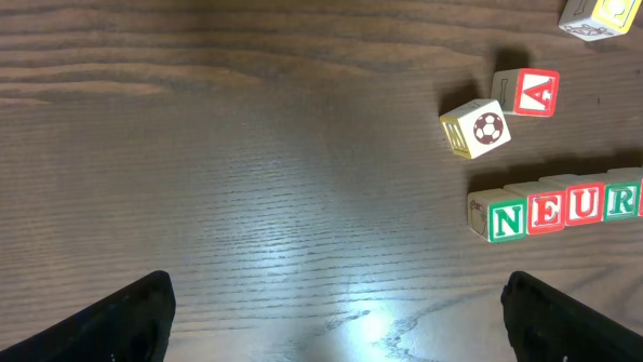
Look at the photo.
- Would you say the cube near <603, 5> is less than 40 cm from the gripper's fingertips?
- yes
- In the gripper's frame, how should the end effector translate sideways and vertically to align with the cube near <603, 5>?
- right 17.6 cm; up 6.8 cm
